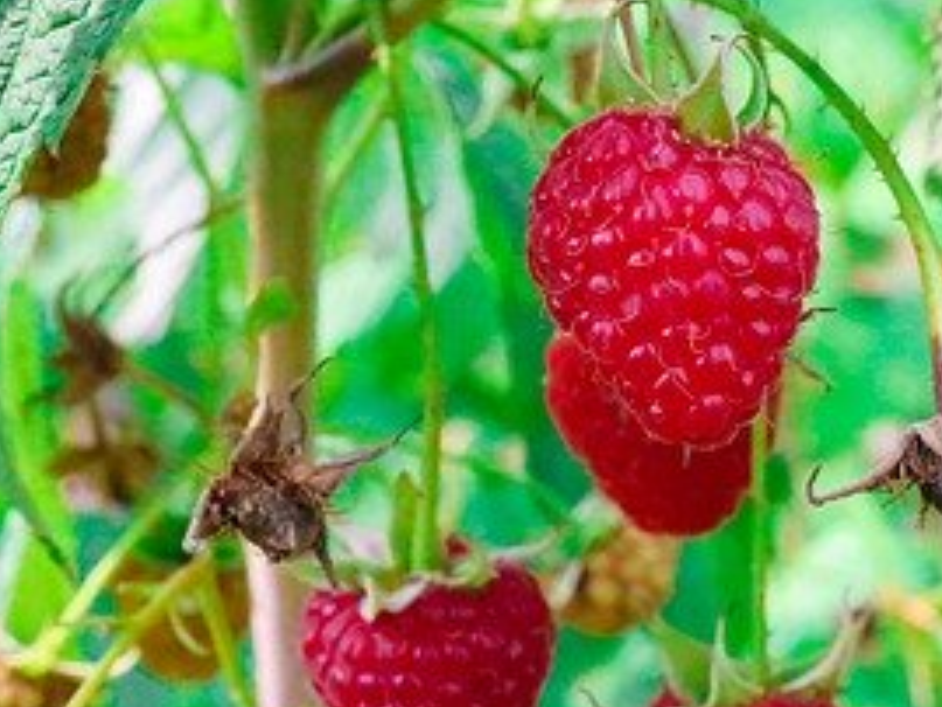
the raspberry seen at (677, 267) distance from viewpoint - 260 mm
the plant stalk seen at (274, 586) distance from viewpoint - 327 mm
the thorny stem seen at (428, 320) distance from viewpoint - 294 mm
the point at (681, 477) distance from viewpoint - 308 mm
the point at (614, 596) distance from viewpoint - 349 mm
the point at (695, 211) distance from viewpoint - 262 mm
